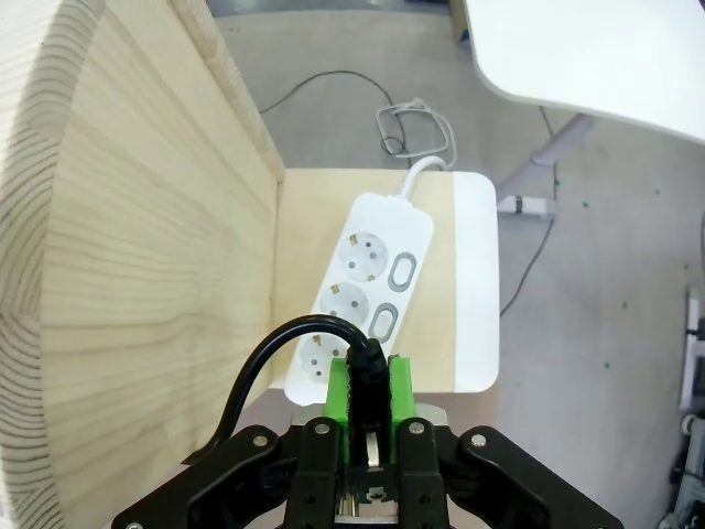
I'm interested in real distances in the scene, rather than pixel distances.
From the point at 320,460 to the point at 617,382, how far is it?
156.4cm

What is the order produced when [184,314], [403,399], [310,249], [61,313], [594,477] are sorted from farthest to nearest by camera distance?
[594,477]
[310,249]
[184,314]
[403,399]
[61,313]

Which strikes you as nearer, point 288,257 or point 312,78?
point 288,257

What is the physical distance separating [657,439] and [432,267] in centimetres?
162.2

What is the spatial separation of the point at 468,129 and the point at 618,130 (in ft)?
2.25

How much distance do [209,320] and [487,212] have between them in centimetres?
25.9

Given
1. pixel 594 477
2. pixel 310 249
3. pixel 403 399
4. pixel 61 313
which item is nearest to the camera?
pixel 61 313

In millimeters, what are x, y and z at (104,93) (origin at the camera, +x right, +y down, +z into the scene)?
(-74, -53, 94)

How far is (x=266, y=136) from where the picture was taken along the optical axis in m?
0.28

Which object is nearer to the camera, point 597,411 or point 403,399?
point 403,399

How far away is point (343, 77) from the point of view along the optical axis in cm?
137.0

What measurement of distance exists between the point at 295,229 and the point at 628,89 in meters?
0.50

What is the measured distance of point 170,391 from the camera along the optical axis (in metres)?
0.15

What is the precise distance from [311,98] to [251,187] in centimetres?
124.0

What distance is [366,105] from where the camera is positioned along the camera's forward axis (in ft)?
4.45

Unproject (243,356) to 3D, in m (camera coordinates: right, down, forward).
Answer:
(-0.073, 0.055, 0.258)

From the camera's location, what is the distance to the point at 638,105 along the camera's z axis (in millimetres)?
428

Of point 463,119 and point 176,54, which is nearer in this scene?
point 176,54

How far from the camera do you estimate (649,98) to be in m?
0.43

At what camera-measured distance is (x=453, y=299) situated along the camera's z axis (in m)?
0.34

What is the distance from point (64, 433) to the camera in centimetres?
8.0

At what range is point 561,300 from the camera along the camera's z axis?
126.9 cm

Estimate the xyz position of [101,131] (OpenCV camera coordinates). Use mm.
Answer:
(-74, -42, 96)
